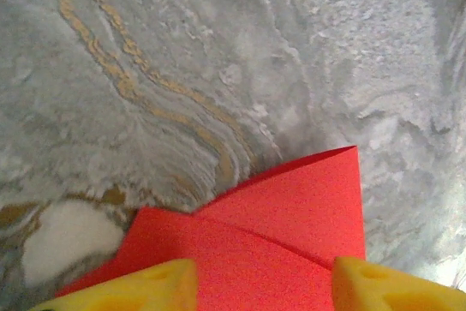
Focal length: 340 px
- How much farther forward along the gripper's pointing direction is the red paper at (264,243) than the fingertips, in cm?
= 1.4
